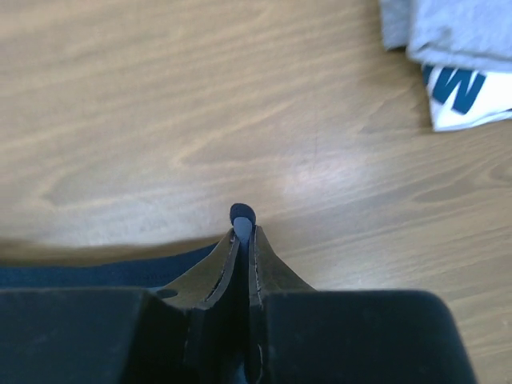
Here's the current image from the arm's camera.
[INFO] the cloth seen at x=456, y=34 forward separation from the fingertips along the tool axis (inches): 4
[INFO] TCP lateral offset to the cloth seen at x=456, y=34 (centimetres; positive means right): 12
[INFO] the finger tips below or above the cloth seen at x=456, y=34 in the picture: below
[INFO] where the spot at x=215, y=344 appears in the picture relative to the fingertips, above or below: below
